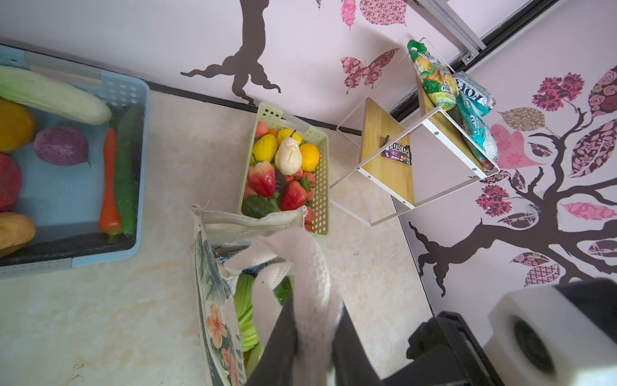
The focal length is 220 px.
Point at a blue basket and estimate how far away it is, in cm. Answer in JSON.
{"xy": [61, 196], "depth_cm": 32.9}
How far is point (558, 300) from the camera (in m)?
0.09
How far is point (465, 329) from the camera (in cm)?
15.4
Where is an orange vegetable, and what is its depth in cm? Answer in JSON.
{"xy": [110, 225], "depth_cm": 31.0}
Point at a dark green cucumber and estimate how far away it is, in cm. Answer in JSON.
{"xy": [131, 122], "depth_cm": 36.2}
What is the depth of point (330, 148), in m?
0.74
